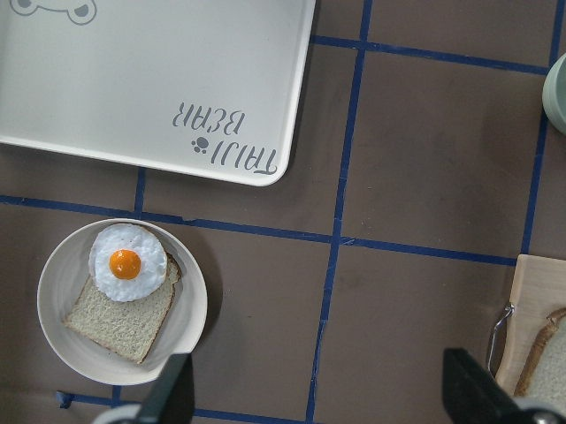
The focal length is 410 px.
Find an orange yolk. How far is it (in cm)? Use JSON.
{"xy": [125, 261], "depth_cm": 46.6}
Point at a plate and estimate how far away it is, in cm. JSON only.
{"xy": [65, 269], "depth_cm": 49.0}
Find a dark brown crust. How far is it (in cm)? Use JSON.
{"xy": [549, 330], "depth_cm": 49.1}
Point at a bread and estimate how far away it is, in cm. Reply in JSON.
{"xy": [125, 327], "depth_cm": 48.7}
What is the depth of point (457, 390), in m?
0.133
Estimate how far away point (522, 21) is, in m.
0.493
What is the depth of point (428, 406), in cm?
51.7
